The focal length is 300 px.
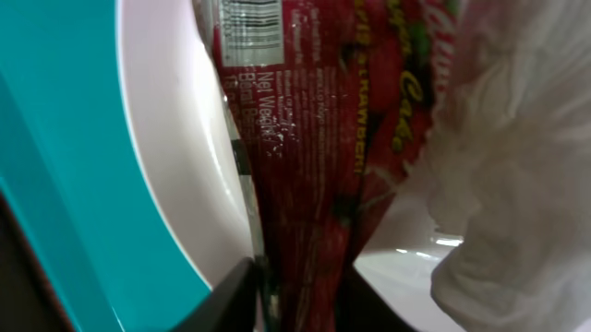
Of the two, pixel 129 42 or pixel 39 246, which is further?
pixel 39 246

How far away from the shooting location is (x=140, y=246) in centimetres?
14.5

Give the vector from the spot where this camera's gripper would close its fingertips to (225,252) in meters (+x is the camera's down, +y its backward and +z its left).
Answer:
(-0.004, -0.011, 0.024)

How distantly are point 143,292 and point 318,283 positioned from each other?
121 mm

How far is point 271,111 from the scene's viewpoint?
2.96 inches

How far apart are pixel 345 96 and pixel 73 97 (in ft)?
0.38

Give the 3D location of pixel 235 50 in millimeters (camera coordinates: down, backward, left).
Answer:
(-28, -72, 14)

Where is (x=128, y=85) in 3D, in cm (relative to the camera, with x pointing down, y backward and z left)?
(-2.3, -8.7, 4.8)

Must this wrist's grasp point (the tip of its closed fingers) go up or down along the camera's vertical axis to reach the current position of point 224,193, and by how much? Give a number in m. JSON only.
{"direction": "up", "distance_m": 0.025}

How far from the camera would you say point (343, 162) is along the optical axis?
7.7 cm

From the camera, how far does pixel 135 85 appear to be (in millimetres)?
88

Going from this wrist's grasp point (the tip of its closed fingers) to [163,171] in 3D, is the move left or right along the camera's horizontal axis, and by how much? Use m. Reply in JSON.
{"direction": "left", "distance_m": 0.042}

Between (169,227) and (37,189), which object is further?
(37,189)

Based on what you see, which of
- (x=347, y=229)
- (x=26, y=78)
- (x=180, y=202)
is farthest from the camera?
(x=26, y=78)

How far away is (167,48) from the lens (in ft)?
0.28

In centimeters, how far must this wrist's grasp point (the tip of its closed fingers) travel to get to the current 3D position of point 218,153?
4.6

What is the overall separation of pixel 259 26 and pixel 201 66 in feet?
0.09

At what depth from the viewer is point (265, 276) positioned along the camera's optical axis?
0.08 metres

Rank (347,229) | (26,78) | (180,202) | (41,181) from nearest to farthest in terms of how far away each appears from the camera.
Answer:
(347,229), (180,202), (26,78), (41,181)

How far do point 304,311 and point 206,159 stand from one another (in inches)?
2.19

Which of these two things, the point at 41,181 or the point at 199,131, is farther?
the point at 41,181

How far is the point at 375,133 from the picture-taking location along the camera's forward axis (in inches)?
3.01

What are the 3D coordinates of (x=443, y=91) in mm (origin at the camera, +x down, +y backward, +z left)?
(-19, -78, -39)

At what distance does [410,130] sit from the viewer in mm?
79

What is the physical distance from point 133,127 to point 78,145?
64mm

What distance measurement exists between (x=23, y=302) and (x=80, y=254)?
70 mm

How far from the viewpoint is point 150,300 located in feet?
0.52
